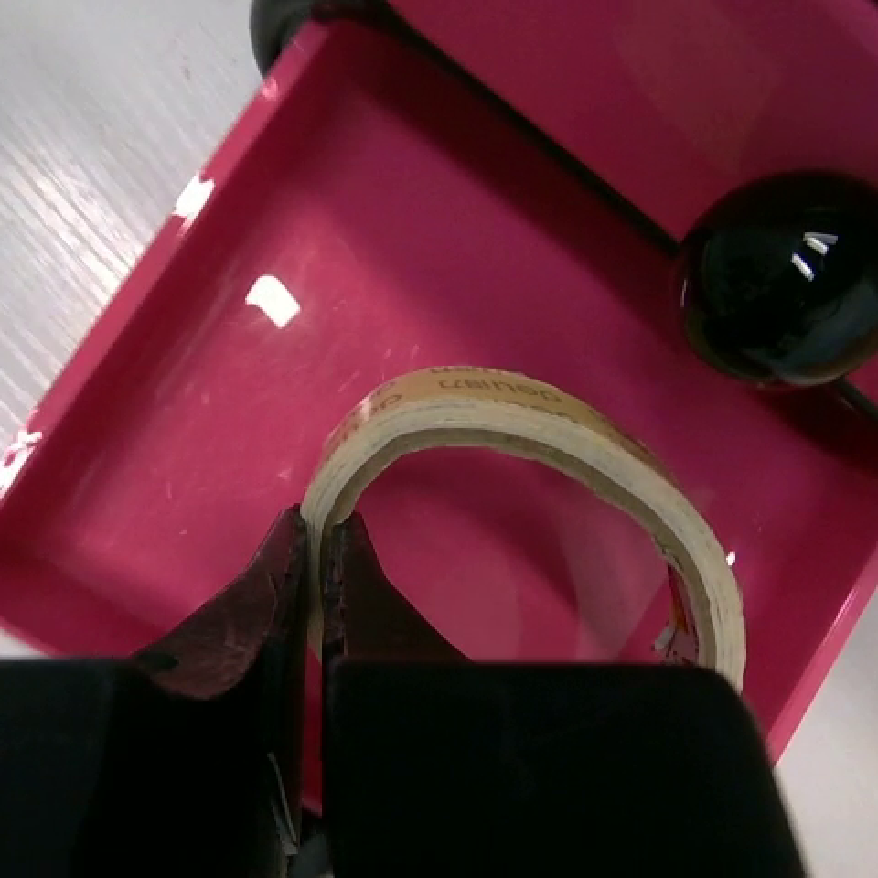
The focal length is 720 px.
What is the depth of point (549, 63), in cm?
10.9
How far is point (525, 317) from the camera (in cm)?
17.8
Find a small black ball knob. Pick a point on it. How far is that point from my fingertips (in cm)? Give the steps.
Where the fingertips would meet: at (322, 524), depth ≈ 14.9 cm
Small black ball knob: at (798, 266), depth ≈ 9.5 cm
Ahead = object depth - fingertip depth = 9.5 - 14.9 = -5.4 cm
Right of the fingertips ≈ 6.6 cm
Down from the fingertips ≈ -4.1 cm
Straight-line distance = √(ahead² + right² + down²) = √((-5.4)² + 6.6² + (-4.1)²) = 9.5 cm
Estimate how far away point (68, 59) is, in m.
0.171
